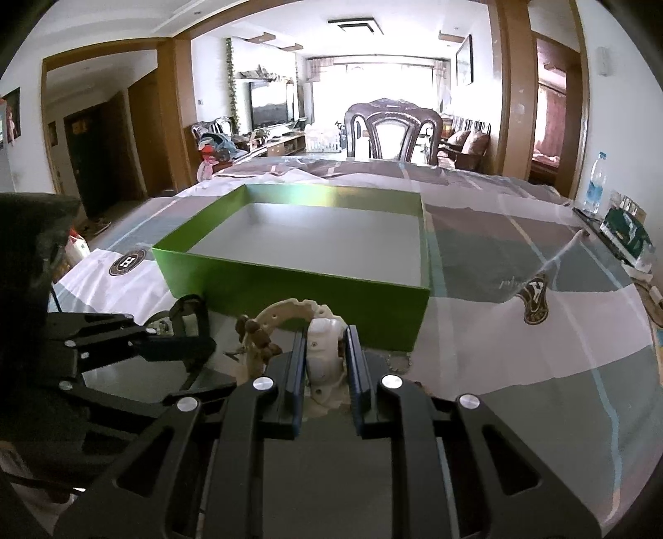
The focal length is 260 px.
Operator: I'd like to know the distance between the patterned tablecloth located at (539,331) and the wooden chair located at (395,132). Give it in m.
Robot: 1.054m
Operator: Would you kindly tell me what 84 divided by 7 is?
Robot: 84 divided by 7 is 12.
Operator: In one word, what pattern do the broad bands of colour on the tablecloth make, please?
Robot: Stripes
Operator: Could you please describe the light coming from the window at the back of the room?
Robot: The window is very bright and looks washed out.
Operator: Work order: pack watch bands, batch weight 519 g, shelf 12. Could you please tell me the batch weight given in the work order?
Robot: 519 g
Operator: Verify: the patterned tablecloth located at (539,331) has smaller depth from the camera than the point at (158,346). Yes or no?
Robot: No
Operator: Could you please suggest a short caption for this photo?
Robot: Gripper at a dining table
